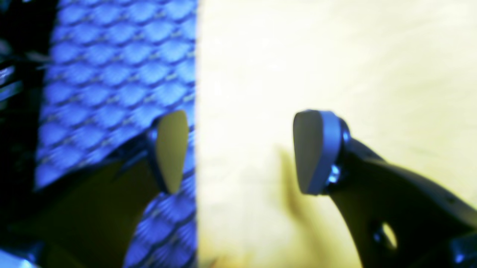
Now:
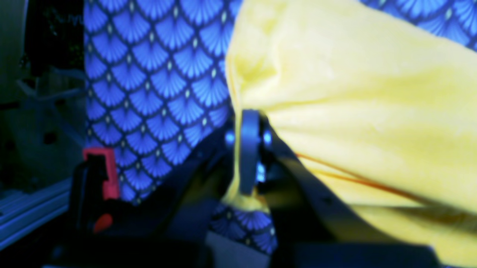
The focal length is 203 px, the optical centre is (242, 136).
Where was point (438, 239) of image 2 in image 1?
out of view
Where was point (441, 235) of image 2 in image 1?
out of view
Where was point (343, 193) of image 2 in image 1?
out of view
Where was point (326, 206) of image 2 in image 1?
on the gripper
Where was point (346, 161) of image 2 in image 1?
out of view
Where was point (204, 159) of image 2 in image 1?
on the gripper
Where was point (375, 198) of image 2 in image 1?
out of view
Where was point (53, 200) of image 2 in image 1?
out of view
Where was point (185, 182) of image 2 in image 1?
on the gripper
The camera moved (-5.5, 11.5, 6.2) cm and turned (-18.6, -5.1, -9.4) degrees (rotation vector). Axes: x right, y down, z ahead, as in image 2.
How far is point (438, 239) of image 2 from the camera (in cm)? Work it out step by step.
Match in image 1: out of view, so can't triangulate
Depth ≈ 13.7 cm
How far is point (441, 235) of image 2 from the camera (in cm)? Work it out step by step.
Match in image 1: out of view, so can't triangulate
Depth ≈ 13.7 cm
